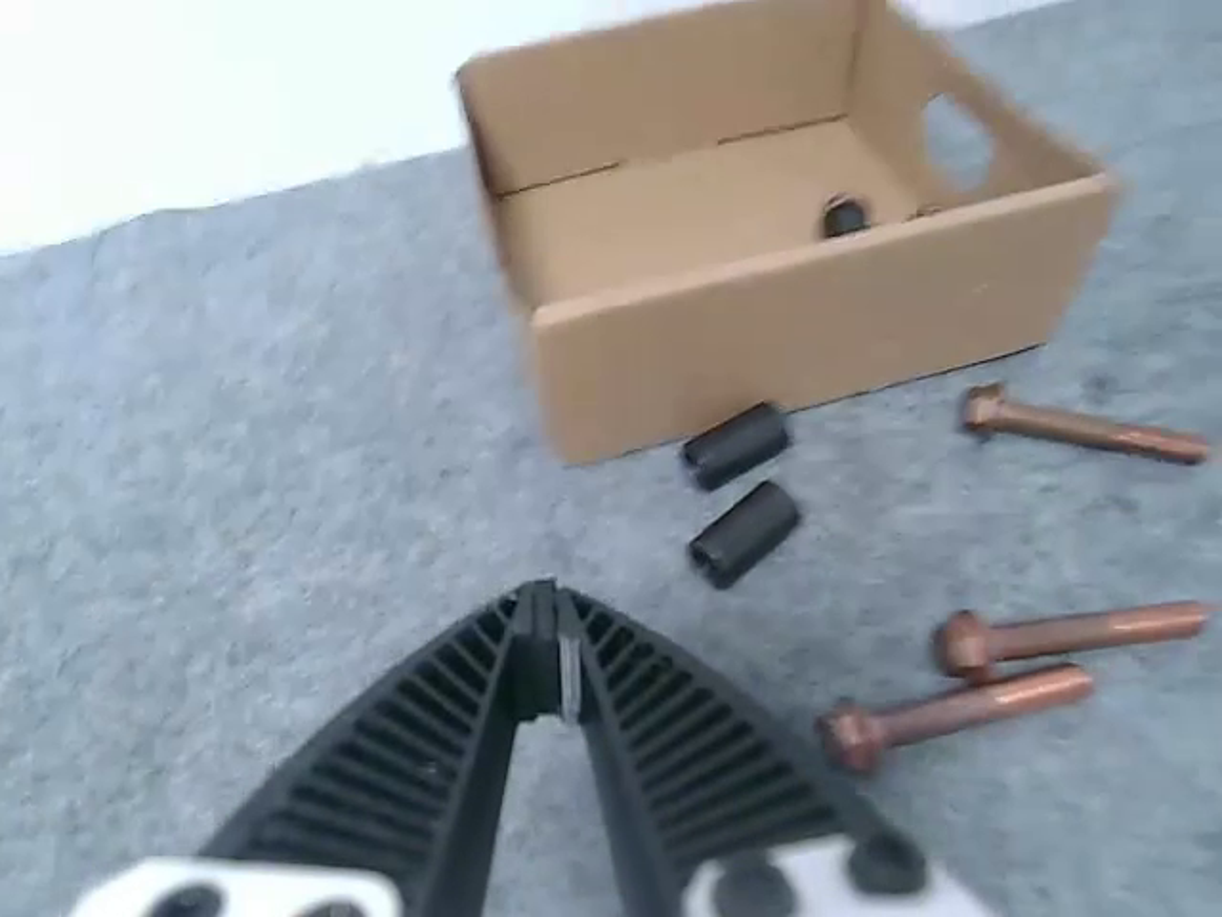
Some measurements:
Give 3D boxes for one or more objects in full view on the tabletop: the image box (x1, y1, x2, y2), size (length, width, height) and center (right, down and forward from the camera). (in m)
- copper bolt: [817, 665, 1092, 774], [0.074, 0.014, 0.016], [0.091, 0.068, 0.225] m
- copper bolt: [934, 602, 1209, 684], [0.077, 0.016, 0.015], [0.126, 0.049, 0.238] m
- copper bolt: [962, 384, 1209, 464], [0.073, 0.013, 0.015], [0.154, -0.009, 0.284] m

